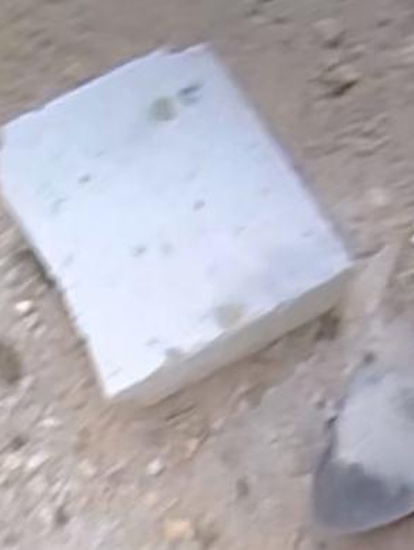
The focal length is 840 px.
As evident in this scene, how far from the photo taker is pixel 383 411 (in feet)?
1.730

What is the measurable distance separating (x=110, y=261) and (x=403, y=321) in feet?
0.674

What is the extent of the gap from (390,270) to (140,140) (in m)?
0.188

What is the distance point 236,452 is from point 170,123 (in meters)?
0.217

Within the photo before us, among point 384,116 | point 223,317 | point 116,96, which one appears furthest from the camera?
point 384,116

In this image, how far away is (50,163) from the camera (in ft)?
1.753

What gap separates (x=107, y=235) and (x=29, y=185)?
6.2 cm

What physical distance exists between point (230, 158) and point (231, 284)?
0.278ft

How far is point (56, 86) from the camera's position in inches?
25.26

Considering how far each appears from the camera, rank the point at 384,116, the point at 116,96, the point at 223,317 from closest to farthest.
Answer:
the point at 223,317, the point at 116,96, the point at 384,116

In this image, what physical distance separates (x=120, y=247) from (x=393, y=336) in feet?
0.643

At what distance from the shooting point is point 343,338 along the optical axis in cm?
56.7

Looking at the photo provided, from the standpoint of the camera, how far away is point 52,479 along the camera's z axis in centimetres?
53.0

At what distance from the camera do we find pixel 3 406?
550 mm

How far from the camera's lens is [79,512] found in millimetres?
527

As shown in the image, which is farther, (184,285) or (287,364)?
(287,364)

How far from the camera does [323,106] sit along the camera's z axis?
635 millimetres

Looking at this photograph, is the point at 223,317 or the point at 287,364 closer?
the point at 223,317

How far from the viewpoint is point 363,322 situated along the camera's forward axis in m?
0.570

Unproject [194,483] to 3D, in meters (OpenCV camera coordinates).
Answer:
(-0.008, 0.136, 0.539)

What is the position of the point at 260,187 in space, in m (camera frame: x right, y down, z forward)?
(0.033, -0.054, 0.529)

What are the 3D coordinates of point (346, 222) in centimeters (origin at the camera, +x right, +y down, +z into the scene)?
(9.7, -3.6, 60.2)

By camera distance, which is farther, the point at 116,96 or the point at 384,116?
the point at 384,116
